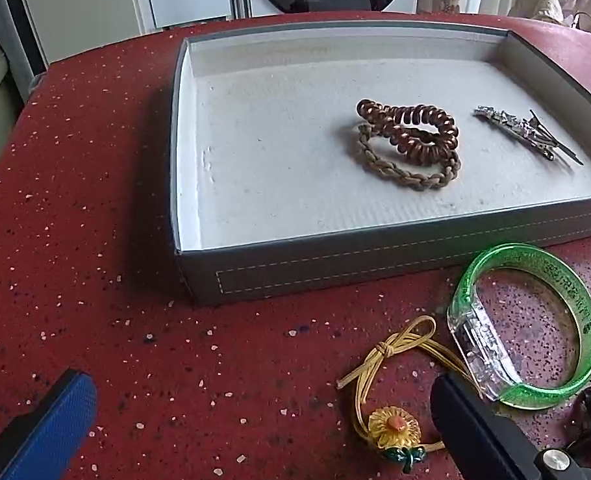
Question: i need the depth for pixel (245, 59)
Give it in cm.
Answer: ~28.7 centimeters

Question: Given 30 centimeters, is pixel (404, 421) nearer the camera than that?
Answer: yes

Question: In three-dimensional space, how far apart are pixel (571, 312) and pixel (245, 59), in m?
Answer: ~0.275 meters

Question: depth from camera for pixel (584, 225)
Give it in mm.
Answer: ~172 millimeters

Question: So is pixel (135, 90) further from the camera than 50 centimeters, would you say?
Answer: no

